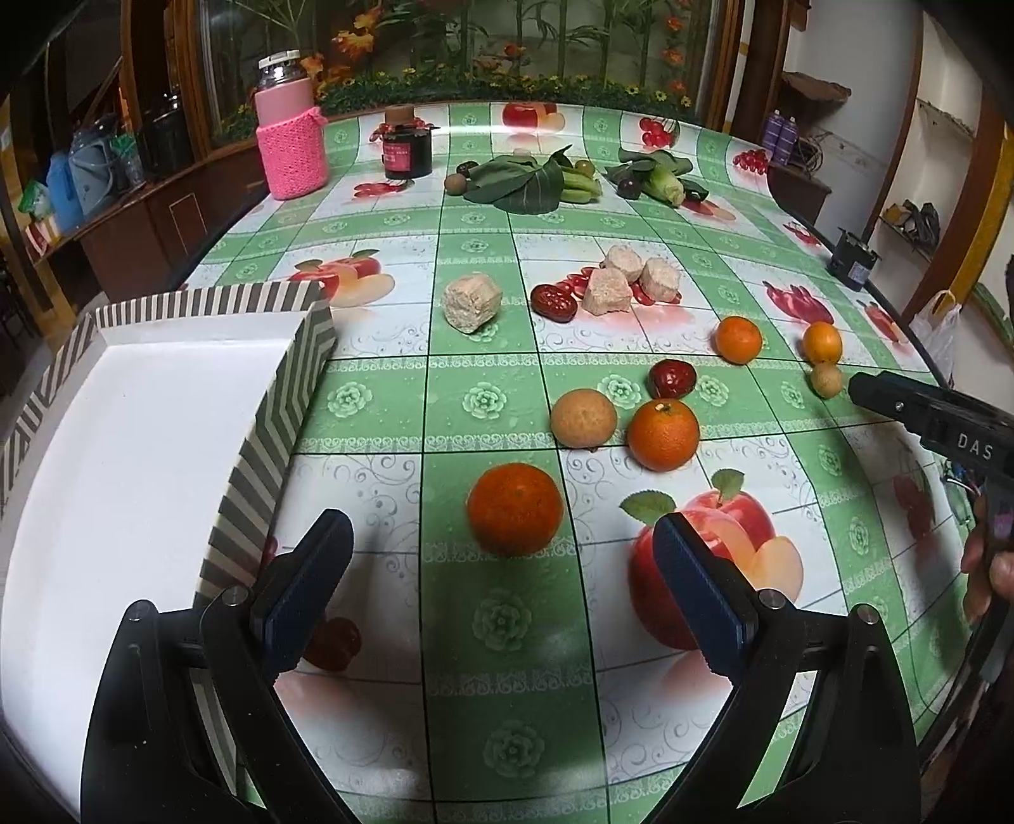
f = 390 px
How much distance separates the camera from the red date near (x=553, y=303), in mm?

215 mm

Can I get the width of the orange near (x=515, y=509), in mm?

32 mm

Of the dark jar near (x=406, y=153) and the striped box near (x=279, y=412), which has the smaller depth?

The striped box

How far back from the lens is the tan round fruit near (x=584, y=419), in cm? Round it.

16 cm

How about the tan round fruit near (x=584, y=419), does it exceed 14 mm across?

Yes

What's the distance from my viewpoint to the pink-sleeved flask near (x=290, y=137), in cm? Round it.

30 cm

